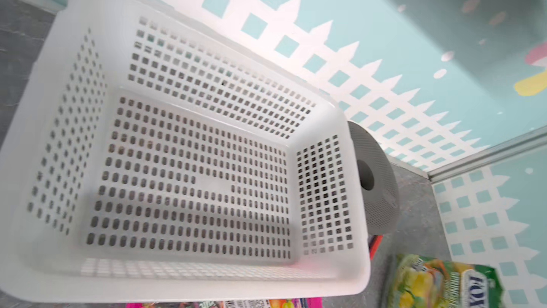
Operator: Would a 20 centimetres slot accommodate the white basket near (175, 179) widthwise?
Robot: No
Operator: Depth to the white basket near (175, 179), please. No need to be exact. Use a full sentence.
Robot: The depth of the white basket near (175, 179) is 33 centimetres.
